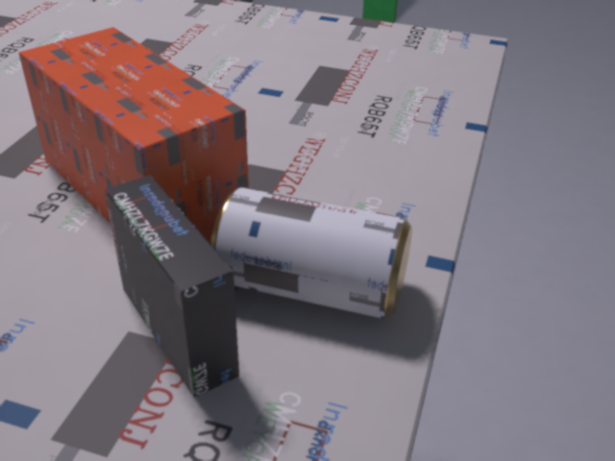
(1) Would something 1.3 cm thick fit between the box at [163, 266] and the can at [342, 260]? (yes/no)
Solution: yes
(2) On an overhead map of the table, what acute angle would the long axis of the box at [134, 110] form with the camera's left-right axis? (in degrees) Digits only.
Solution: 49
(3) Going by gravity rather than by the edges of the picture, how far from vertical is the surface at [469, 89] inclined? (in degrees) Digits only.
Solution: 90
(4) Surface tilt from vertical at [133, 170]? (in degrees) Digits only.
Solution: 0
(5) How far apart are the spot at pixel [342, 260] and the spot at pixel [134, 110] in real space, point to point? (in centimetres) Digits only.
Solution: 17.7
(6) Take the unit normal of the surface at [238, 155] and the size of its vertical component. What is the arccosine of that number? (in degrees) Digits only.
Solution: 90
